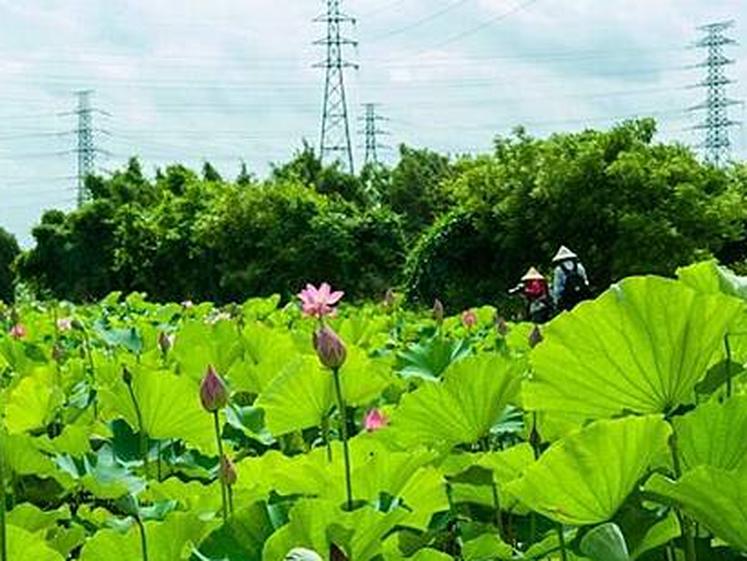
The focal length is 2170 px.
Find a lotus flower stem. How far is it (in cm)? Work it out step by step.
Pixel: (343, 439)
Edge pixels: (336, 368), (352, 509)
Size in pixels = √((352 − 336)² + (509 − 368)²) = 142 px
True size ≈ 29.3 cm
Depth = focal length × true size ÷ size in pixels = 2170 × 29.3 ÷ 142 = 447.8 cm
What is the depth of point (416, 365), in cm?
476.0
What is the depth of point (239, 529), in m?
4.471
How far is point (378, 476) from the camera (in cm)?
450.6
